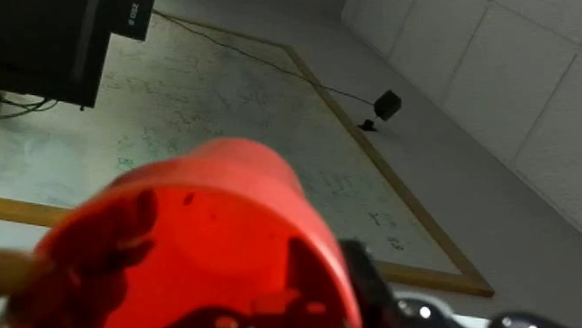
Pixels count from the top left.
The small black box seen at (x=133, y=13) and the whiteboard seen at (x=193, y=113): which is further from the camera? the whiteboard
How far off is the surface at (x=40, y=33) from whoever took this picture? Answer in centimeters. 109.0 centimeters
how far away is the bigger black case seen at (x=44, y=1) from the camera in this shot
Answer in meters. 1.072 meters
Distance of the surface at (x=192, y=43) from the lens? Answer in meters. 1.901 meters
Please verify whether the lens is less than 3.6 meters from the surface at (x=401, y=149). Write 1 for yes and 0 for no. 1
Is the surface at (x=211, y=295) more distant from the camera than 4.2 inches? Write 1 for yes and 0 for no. 1
